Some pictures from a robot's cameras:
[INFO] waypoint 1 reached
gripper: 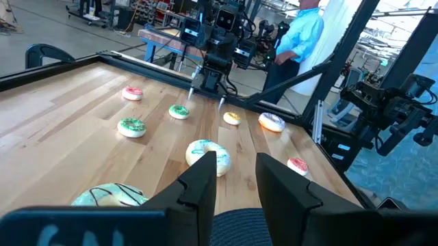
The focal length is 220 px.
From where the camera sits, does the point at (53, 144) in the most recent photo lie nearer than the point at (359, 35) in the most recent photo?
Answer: Yes.
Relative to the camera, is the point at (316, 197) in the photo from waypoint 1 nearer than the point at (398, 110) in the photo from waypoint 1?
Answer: Yes.
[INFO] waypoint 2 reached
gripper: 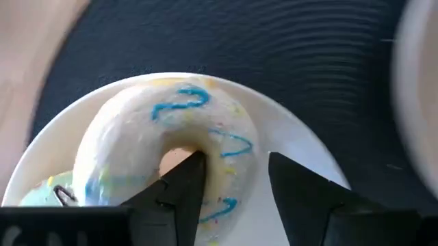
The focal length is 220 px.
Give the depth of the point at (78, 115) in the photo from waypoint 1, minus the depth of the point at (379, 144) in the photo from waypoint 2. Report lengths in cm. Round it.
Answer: 27cm.
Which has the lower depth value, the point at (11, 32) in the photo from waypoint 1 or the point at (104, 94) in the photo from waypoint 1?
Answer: The point at (104, 94) in the photo from waypoint 1.
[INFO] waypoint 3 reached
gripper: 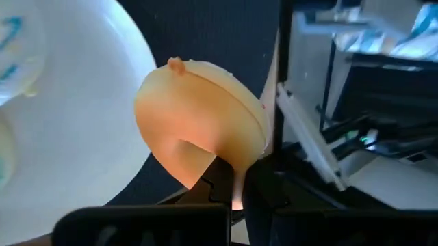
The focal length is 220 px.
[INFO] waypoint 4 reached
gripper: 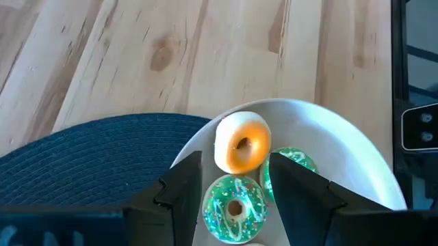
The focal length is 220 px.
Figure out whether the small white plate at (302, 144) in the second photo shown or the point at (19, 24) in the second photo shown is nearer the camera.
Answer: The small white plate at (302, 144) in the second photo shown.
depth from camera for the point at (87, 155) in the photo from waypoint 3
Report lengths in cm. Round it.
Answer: 19cm.
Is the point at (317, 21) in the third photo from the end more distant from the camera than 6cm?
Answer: Yes.
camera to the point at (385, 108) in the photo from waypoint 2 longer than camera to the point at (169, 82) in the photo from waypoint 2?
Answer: Yes.
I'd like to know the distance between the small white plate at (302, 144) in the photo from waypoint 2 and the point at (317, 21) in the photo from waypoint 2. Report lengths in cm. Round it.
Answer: 8cm.
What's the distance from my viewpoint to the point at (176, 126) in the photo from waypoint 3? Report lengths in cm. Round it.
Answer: 10cm.
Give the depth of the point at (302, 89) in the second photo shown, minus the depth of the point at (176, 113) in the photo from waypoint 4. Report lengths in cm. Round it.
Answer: -6cm.
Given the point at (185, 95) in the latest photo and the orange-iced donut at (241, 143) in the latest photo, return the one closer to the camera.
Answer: The orange-iced donut at (241, 143) in the latest photo.
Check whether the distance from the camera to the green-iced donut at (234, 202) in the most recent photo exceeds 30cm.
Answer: No.
